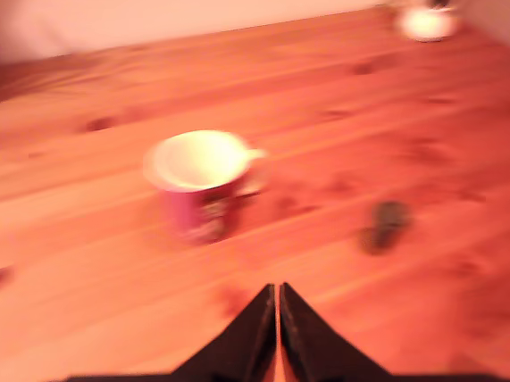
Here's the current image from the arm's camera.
### The cup located at 198,168 less wide than 21 cm?
yes

### What depth would a depth sensor at the camera report for the cup located at 198,168? Answer in a sentence.
From the viewpoint of this photo, the cup located at 198,168 is 41.2 cm away.

